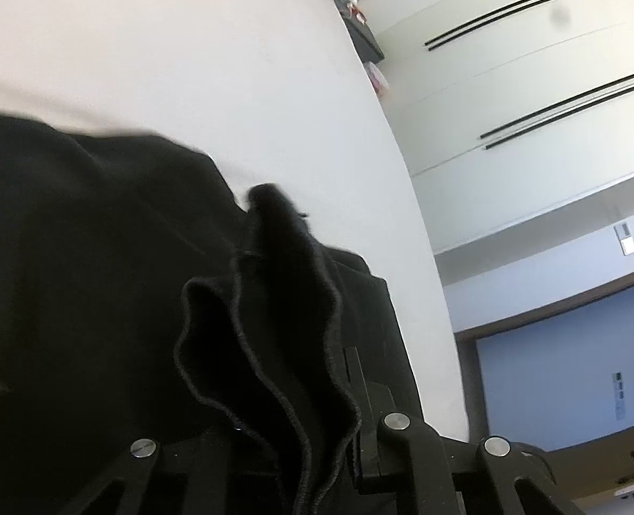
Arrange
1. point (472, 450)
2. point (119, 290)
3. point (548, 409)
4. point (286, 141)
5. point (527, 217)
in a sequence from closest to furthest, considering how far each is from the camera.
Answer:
point (472, 450) < point (119, 290) < point (286, 141) < point (527, 217) < point (548, 409)

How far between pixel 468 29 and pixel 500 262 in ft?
4.99

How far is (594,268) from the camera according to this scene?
58.07 inches

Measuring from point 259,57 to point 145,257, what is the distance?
1.151ft

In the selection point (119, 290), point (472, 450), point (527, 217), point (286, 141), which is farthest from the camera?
point (527, 217)

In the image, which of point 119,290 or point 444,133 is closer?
point 119,290

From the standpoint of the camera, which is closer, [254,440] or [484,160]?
[254,440]

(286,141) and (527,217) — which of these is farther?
(527,217)

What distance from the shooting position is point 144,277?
143mm

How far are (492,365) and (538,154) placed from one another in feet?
4.70

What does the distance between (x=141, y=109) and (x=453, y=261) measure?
1703mm

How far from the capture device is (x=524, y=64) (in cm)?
129.1

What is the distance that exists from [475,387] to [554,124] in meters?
1.76

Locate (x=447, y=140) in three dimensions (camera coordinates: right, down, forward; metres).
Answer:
(0.690, -0.628, 1.554)

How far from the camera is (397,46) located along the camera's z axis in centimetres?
183.5

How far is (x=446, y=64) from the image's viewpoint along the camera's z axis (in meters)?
1.60

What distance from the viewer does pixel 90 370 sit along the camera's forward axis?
105 mm

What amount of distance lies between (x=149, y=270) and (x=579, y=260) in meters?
2.22

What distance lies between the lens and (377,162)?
0.58 m

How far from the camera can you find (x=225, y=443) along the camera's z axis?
0.07 m

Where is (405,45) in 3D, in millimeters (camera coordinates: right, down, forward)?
(591, -1437, 1797)

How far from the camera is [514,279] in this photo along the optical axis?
180.5cm

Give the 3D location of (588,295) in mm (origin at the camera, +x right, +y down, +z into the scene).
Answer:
(1689, 207, 1489)
